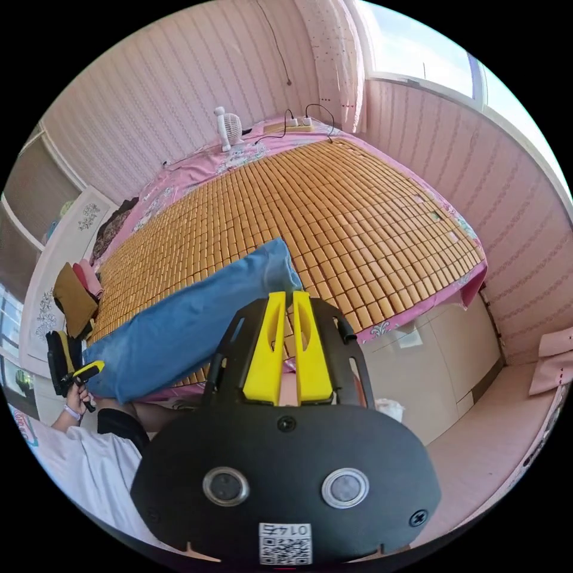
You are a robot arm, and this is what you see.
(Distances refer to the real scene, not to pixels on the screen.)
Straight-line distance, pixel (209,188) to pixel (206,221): 0.241 metres.
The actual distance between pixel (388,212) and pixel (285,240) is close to 0.285 metres.
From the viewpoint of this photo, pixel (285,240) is 0.386 metres away.
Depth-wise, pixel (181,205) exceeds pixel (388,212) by 0.254 metres.
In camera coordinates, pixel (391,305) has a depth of 0.276 metres.
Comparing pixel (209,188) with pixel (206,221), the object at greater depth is pixel (209,188).
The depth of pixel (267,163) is 0.590 metres.
